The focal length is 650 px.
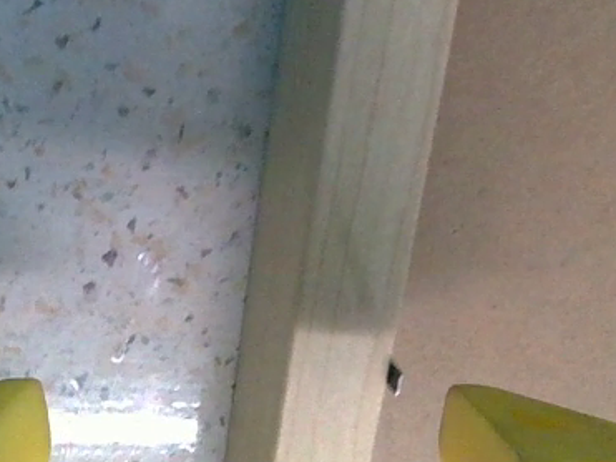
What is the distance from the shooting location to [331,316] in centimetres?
10.6

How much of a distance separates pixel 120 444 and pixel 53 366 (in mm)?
22

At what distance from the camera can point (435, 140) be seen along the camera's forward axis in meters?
0.128

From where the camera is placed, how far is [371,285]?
10.7cm

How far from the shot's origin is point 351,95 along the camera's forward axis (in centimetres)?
9.6

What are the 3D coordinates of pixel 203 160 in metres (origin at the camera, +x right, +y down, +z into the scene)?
(-0.019, -0.013, 0.115)

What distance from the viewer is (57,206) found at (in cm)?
10.8

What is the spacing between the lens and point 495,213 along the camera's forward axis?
13.7 centimetres

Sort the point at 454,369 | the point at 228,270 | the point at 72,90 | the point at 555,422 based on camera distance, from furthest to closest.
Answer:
1. the point at 454,369
2. the point at 228,270
3. the point at 72,90
4. the point at 555,422

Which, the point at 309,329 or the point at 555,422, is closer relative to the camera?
the point at 555,422

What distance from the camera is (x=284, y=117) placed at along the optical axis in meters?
0.110

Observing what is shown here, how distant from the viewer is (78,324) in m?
0.117

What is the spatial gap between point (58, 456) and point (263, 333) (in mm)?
48

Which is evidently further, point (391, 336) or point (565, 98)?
point (565, 98)

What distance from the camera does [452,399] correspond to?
0.094 metres

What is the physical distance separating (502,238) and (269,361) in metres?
0.057

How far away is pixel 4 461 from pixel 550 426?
65 millimetres

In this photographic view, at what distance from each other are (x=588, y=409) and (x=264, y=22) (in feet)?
0.393

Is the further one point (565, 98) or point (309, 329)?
point (565, 98)

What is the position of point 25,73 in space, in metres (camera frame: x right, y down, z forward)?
(-0.046, -0.026, 0.100)

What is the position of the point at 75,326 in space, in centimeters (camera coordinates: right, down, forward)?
(-4.3, 1.8, 11.6)

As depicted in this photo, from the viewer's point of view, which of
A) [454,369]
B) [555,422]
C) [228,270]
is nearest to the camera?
[555,422]

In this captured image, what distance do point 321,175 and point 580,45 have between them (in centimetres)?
6.7
